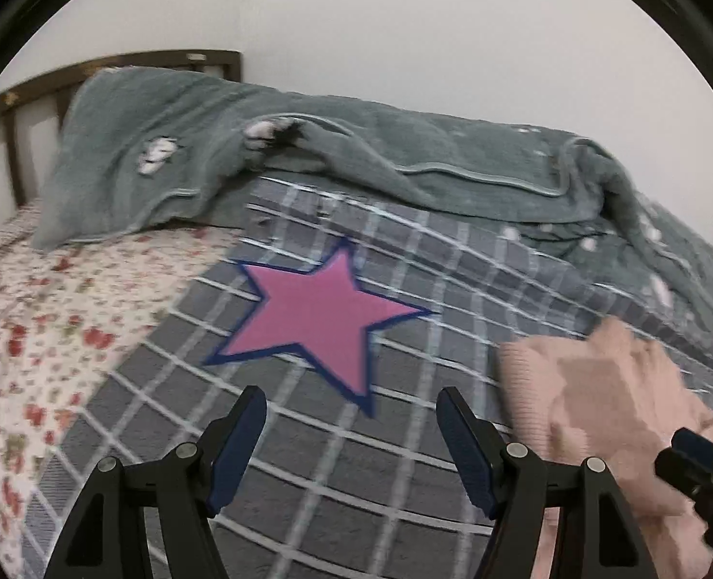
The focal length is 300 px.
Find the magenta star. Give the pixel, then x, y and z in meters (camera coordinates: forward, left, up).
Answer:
(318, 317), at (0.233, 0.030, -0.022)

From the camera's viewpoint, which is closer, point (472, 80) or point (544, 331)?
point (544, 331)

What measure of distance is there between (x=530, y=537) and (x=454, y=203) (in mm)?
311

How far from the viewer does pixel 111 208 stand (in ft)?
1.025

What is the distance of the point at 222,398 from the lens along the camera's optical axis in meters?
0.167

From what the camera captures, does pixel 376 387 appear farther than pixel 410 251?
No

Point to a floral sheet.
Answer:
(43, 317)

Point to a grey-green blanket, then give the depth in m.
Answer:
[308, 139], 0.284 m

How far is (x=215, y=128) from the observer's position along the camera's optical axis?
0.336 meters

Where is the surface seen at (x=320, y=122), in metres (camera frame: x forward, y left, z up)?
(0.287, 0.039, 0.184)

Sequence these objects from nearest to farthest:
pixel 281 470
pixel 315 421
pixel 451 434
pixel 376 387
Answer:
pixel 451 434 < pixel 281 470 < pixel 315 421 < pixel 376 387

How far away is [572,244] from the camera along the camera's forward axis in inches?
11.35

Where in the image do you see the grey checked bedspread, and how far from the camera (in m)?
(356, 486), 0.134 m

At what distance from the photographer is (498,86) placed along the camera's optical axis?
519mm

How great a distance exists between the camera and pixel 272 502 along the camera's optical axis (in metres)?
0.120

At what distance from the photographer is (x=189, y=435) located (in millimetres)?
141

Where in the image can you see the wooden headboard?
[14,124]

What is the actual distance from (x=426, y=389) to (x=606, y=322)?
25.0cm

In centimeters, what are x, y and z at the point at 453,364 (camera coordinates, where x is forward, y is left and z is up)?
(21.2, -7.4, -5.6)

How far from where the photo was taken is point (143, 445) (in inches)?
4.98

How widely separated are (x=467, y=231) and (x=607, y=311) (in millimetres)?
213

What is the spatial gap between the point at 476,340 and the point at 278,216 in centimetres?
22.1
